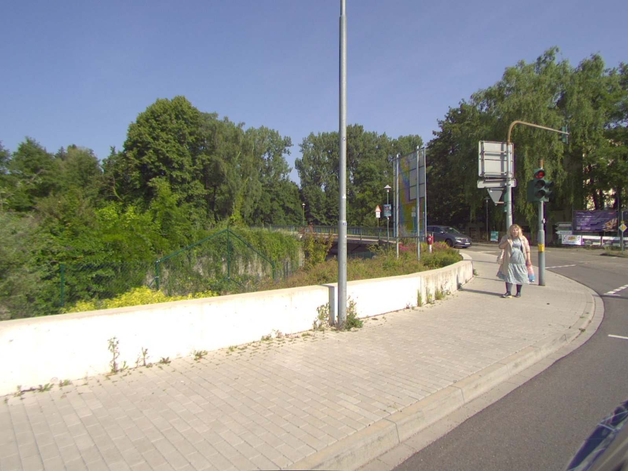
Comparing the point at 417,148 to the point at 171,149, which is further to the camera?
the point at 171,149

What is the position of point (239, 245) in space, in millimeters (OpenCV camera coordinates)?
(-5134, 690, 26492)

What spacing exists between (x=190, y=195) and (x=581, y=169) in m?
41.6

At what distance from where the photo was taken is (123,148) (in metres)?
47.1

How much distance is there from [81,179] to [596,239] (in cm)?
5376

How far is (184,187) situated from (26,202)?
16261mm

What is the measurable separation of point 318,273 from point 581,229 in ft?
114

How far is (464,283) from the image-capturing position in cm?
1042

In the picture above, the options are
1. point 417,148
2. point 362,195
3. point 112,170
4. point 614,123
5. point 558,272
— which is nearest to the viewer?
point 417,148

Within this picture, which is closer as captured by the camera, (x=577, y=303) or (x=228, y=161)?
(x=577, y=303)

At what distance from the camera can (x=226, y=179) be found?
47.3 metres

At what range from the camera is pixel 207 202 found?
55.0m

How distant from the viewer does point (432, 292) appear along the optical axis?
795 centimetres

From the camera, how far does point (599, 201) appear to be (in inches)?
1445

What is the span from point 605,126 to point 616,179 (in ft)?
30.6

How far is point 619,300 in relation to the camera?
29.2 feet

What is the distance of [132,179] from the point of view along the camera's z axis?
1745 inches

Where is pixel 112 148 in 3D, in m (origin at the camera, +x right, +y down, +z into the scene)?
(-24.67, -10.17, 46.42)

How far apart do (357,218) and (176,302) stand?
5252 centimetres

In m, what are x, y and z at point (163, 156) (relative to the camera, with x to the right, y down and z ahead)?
(-17.15, -8.60, 43.39)

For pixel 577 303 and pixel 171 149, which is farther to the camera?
pixel 171 149

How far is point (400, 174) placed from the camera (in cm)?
1289

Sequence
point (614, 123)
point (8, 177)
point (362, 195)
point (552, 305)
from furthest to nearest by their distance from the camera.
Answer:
point (362, 195) → point (8, 177) → point (614, 123) → point (552, 305)
